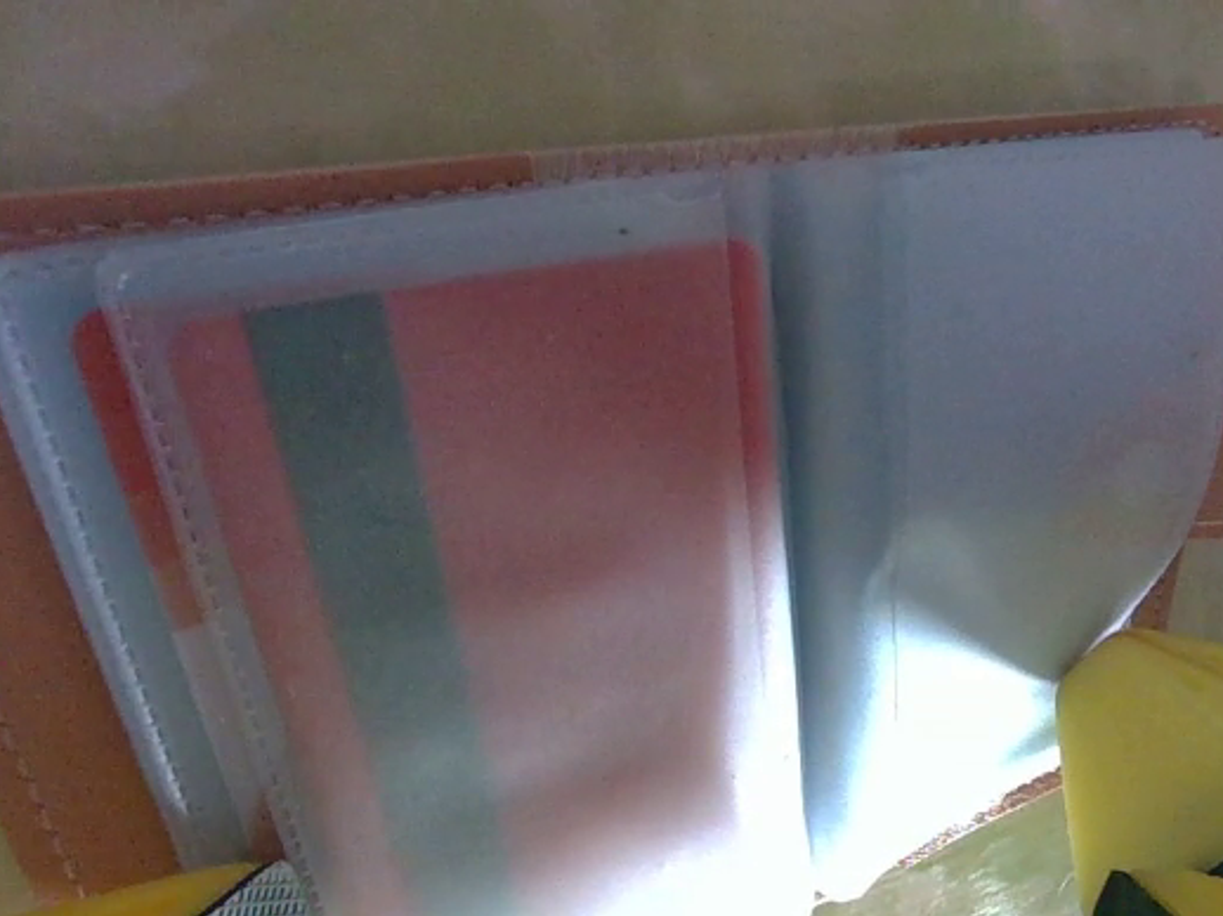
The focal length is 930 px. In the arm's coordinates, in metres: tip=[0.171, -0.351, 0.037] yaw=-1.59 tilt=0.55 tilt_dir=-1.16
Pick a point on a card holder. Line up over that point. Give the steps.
Card holder: pixel (1, 617)
Where the gripper would land: (639, 793)
Error right in the picture ≈ -0.058 m
Error up in the picture ≈ 0.028 m
Picture right, in the arm's axes = (cos(yaw), sin(yaw)) = (cos(-1.59), sin(-1.59)) = (-0.019, -1.000)
Picture up, in the arm's axes = (-sin(yaw), cos(yaw)) = (1.000, -0.019)
Move = error right · picture right + error up · picture up = -0.058 · (-0.019, -1.000) + 0.028 · (1.000, -0.019) = (0.029, 0.057) m
Goal = tip + move = (0.171, -0.351) + (0.029, 0.057) = (0.200, -0.294) m
Distance to move = √(0.029² + 0.057²) = 0.064 m
Lined up before moving (within 0.02 m)? 0.064 ≥ 0.02, so no
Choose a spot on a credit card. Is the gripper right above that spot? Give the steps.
Credit card: pixel (546, 591)
Where the gripper would land: (639, 793)
Error right in the picture ≈ -0.010 m
Error up in the picture ≈ 0.026 m
Picture right, in the arm's axes = (cos(yaw), sin(yaw)) = (cos(-1.59), sin(-1.59)) = (-0.019, -1.000)
Picture up, in the arm's axes = (-sin(yaw), cos(yaw)) = (1.000, -0.019)
Move = error right · picture right + error up · picture up = -0.010 · (-0.019, -1.000) + 0.026 · (1.000, -0.019) = (0.026, 0.010) m
Goal = tip + move = (0.171, -0.351) + (0.026, 0.010) = (0.197, -0.341) m
Distance to move = √(0.026² + 0.010²) = 0.028 m
Lined up (within 0.02 m)? 0.028 ≥ 0.02, so no
